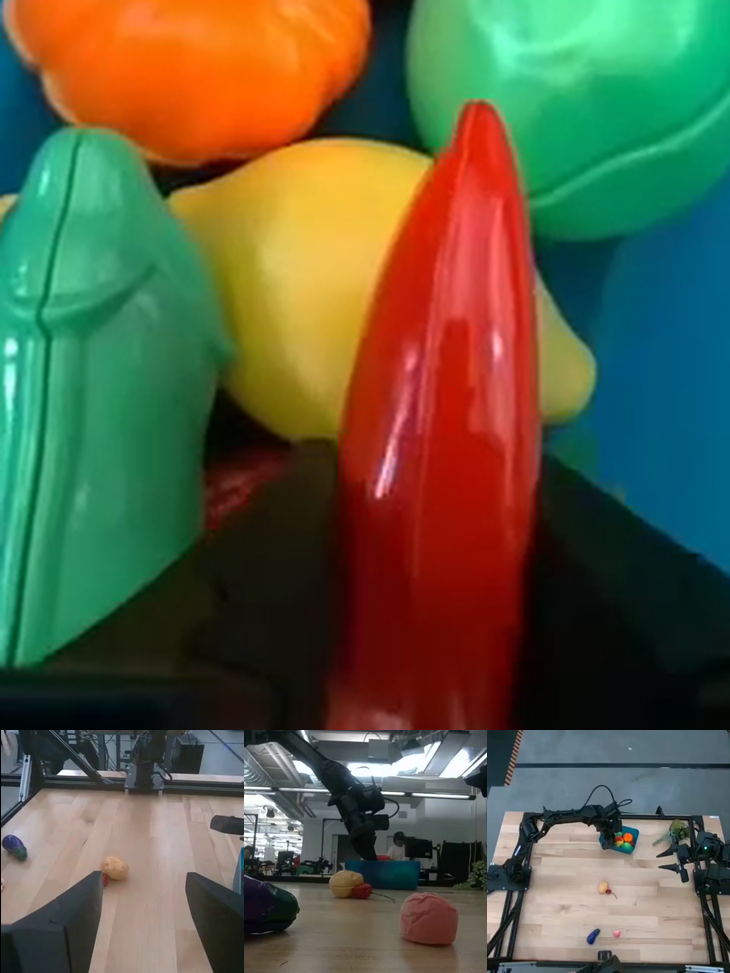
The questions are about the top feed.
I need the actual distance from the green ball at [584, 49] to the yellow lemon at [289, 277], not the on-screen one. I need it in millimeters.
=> Somewhere around 46 mm.
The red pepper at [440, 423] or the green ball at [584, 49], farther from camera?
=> The green ball is further away.
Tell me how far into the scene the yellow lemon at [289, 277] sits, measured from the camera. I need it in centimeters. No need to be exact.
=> Close to 12 cm.
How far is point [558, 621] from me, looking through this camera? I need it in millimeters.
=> Roughly 76 mm.
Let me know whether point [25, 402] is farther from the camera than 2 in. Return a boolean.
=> true
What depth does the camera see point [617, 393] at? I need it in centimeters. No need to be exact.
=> 16 cm, roughly.
